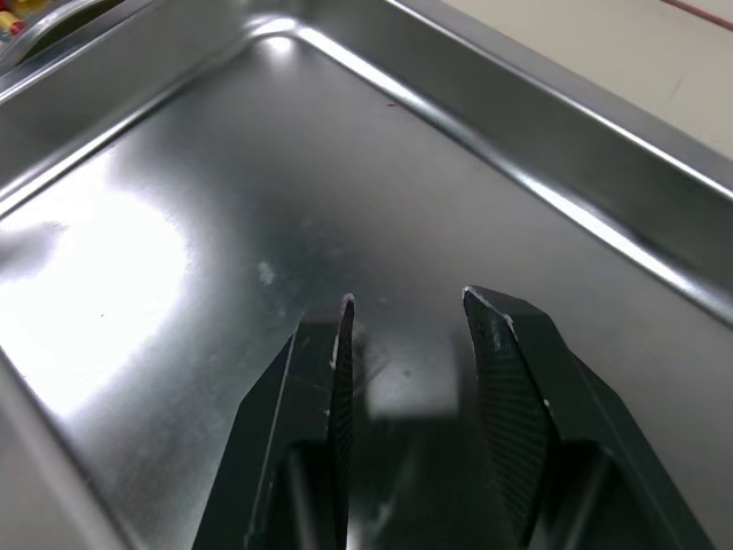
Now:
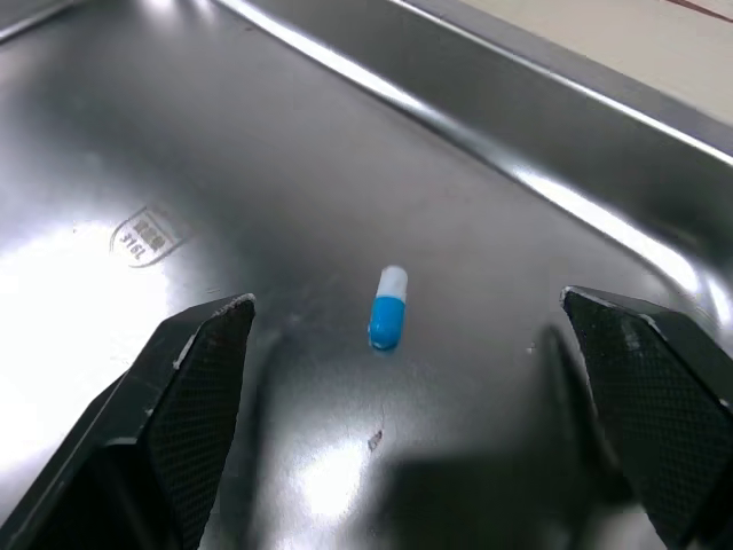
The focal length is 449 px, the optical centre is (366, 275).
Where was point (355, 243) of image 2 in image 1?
hidden
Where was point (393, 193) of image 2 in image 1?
[566, 314]
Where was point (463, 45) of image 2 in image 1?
[639, 156]
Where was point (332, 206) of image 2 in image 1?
hidden
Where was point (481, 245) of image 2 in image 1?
[666, 379]
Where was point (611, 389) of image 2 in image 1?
on the gripper
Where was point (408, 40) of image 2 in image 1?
[572, 141]
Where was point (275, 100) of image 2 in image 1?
[421, 193]
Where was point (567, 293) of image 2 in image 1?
on the gripper
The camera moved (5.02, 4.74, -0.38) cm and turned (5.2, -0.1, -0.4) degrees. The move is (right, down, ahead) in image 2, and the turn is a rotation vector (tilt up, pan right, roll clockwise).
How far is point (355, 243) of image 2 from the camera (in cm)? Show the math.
In image 1: hidden, so can't triangulate
Estimated depth ≈ 12.2 cm
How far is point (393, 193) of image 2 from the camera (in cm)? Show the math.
In image 1: (566, 314)
Lens distortion: small
Corrected for the turn = (566, 314) rotated by (-5.2, 0.1, 0.4) degrees = (569, 357)
Shift in x = 569 - 393 = 176 px
Pixels from centre = 569 - 366 = 203 px
Depth = (focal length * move right - pixels from centre * move ahead) / shift = (449 * 5.02 - 203 * (-0.38)) / 176 = (2253.98 - (-77.14)) / 176 = 2331.12 / 176 = 13.2 cm
